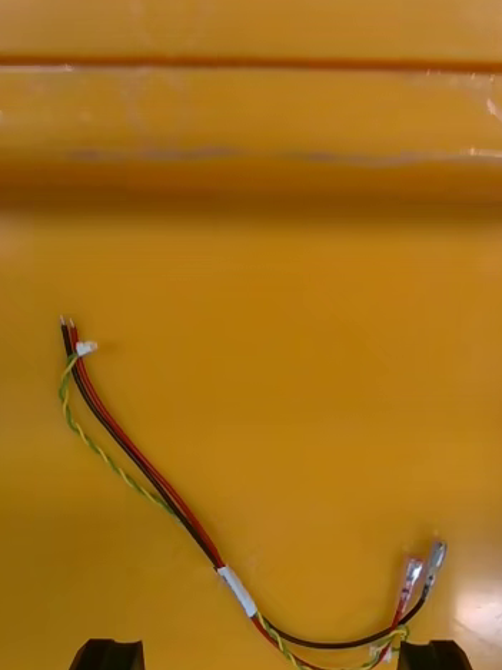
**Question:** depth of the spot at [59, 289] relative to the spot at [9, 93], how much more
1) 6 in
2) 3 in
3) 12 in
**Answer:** 2

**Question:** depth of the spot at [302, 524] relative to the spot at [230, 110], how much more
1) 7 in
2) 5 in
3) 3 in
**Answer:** 3

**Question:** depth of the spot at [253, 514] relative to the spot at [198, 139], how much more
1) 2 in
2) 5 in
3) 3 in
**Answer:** 3

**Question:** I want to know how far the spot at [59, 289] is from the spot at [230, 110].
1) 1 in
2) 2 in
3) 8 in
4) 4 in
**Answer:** 4

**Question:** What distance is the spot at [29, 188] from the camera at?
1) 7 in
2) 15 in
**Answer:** 1

